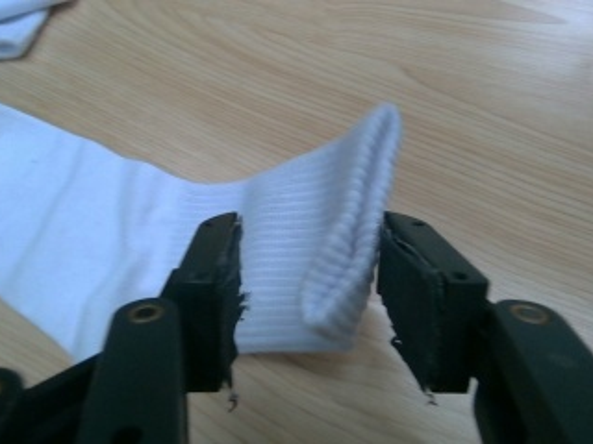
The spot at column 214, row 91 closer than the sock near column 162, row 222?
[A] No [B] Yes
A

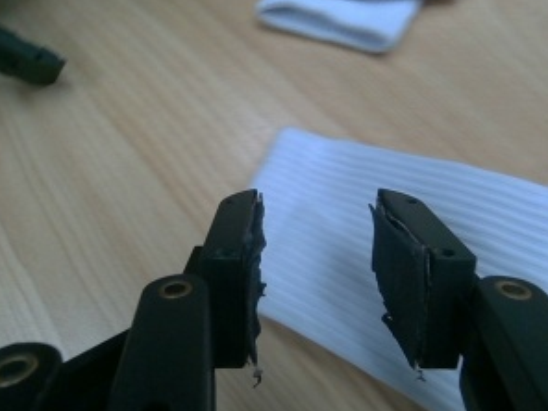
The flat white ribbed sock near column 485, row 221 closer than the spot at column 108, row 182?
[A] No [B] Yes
B

